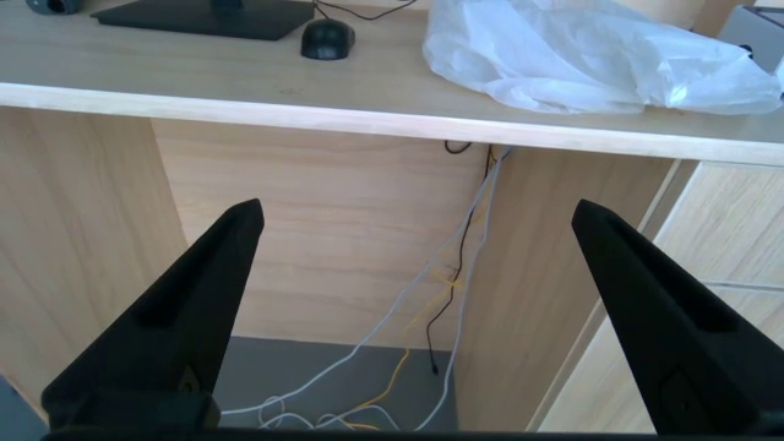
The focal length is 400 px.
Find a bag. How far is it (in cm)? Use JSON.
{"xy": [559, 55], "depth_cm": 30.6}
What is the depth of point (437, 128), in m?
0.310
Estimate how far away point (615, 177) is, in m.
0.423
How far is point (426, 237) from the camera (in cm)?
96.7
